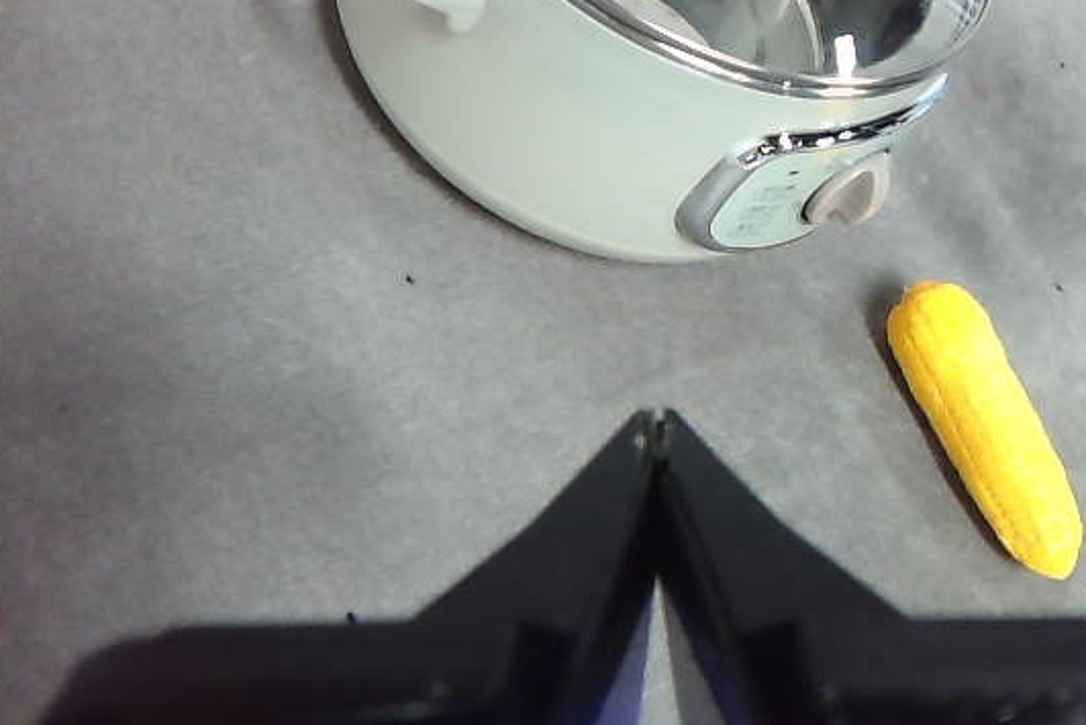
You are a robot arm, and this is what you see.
<question>Which side of the photo is the corn not on, left or right?
A. right
B. left</question>
<answer>B</answer>
<question>If the corn were knocked straight sideways toward the closer of the photo's left and right edges, which edge would it head for, left or right?
A. left
B. right</question>
<answer>B</answer>
